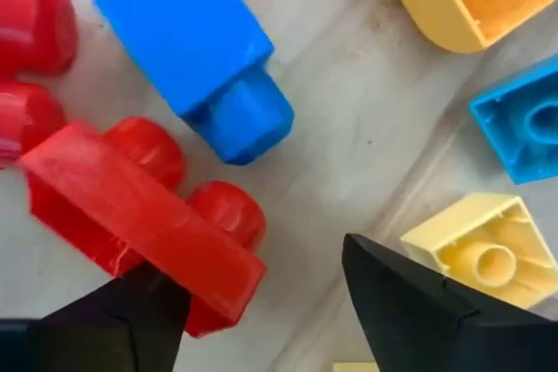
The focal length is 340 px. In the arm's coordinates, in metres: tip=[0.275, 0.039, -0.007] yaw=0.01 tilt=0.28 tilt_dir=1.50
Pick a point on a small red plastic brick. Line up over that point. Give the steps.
Small red plastic brick: at (141, 222)
Where the gripper would land: (269, 241)
Offset right in the picture ≈ -0.033 m
Offset up in the picture ≈ 0.013 m
Picture right, in the arm's axes = (cos(yaw), sin(yaw)) = (cos(0.01), sin(0.01)) = (1.000, 0.010)
Picture up, in the arm's axes = (-sin(yaw), cos(yaw)) = (-0.010, 1.000)
Move = offset right · picture right + offset up · picture up = -0.033 · (1.000, 0.010) + 0.013 · (-0.010, 1.000) = (-0.033, 0.013) m
Goal = tip + move = (0.275, 0.039) + (-0.033, 0.013) = (0.242, 0.052) m
Length of the move = √((-0.033)² + 0.013²) = 0.035 m
Lined up already (within 0.02 m)? 0.035 ≥ 0.02, so no
